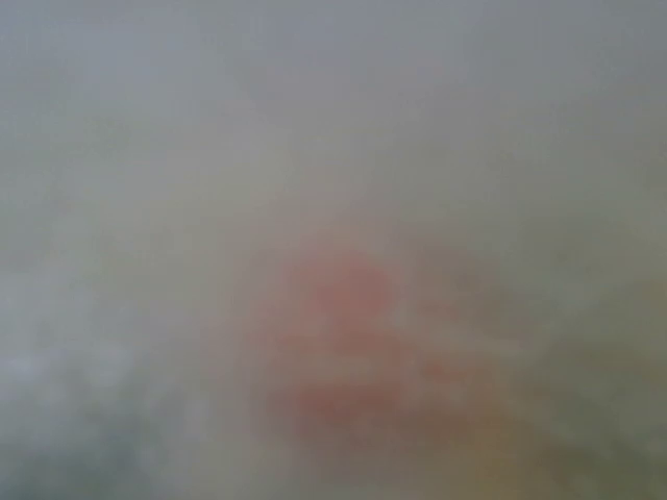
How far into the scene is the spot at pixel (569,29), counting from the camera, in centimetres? 8.2
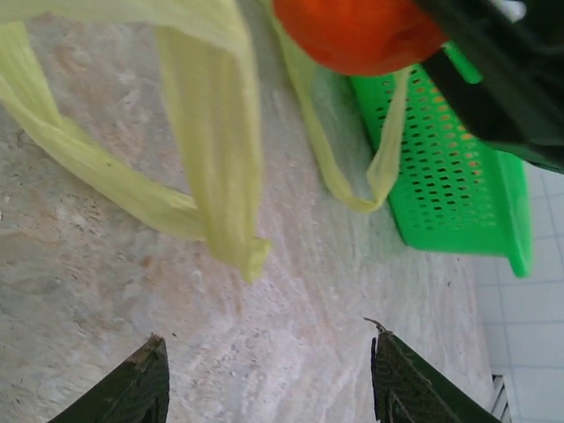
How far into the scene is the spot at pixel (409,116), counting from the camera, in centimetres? 31.8
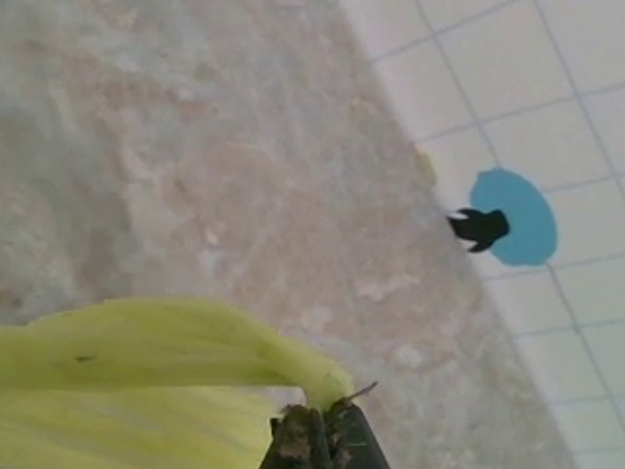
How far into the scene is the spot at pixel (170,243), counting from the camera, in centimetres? 31.5
